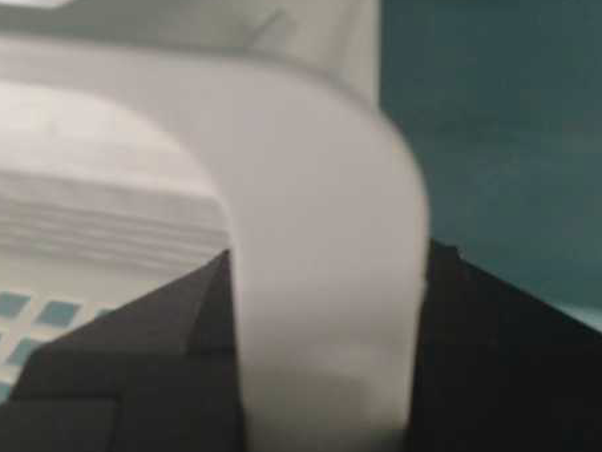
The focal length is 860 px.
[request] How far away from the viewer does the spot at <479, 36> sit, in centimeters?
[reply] About 20.0 cm
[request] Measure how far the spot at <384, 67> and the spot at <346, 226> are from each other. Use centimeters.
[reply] About 13.6 cm
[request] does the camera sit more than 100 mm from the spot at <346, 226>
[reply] No
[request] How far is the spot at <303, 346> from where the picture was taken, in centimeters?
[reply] About 8.6 cm
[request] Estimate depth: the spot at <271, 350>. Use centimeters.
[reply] About 8.7 cm
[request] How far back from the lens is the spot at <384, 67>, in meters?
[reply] About 0.209 m
